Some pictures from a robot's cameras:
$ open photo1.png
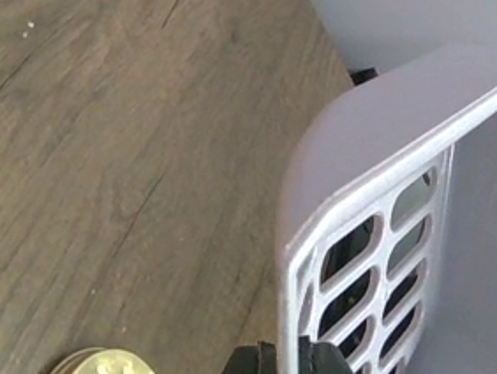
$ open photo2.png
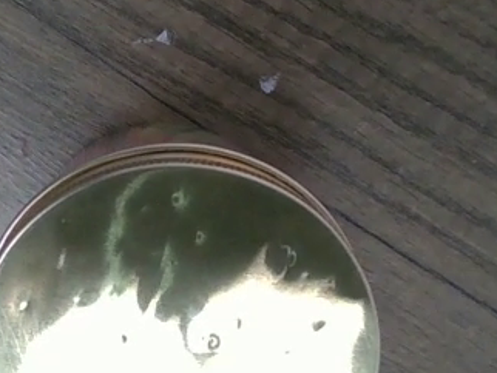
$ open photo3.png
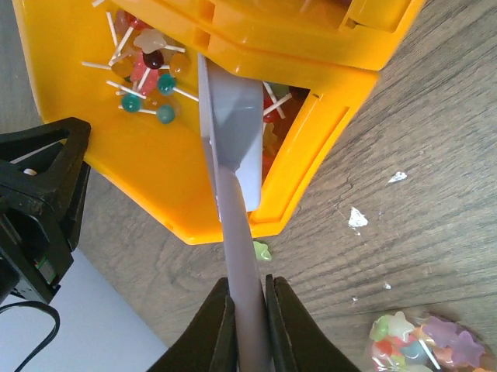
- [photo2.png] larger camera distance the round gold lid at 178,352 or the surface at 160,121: surface at 160,121
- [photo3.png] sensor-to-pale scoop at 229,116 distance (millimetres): 119
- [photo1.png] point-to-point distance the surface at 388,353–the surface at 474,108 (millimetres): 75
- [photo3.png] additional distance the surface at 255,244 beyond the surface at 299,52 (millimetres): 163
